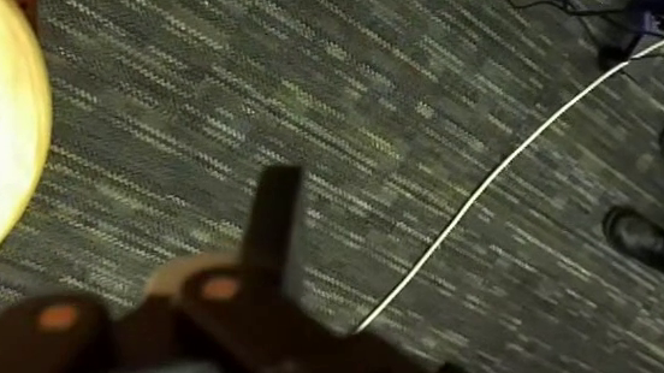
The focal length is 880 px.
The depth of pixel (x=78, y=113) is 56.1 in.
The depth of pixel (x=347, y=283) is 70.4 in.
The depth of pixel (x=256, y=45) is 58.9 in.
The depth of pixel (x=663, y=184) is 79.5 in.
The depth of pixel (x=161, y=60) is 56.8 in.
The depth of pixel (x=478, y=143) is 69.5 in.
